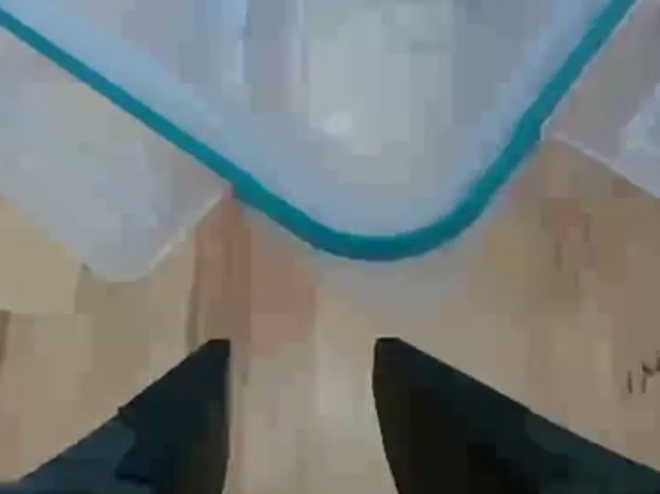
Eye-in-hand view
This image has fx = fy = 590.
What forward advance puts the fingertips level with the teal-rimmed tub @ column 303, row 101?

~17.4 cm

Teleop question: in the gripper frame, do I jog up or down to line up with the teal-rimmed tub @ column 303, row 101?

up

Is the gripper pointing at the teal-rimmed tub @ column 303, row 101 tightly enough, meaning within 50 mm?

yep

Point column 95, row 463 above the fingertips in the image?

nope

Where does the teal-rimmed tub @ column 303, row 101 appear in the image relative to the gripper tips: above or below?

above

